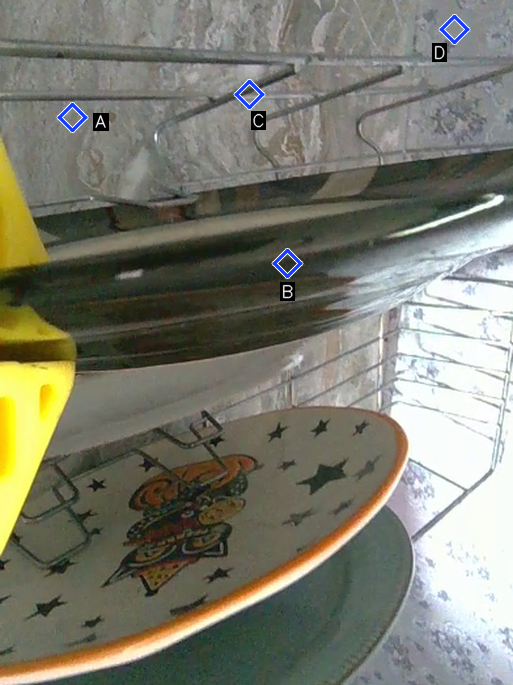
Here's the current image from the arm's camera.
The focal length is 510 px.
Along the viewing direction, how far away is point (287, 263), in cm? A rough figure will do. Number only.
6
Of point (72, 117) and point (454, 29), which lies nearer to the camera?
point (72, 117)
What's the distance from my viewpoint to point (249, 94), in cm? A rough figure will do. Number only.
33
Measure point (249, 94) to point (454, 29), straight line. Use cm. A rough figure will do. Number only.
21
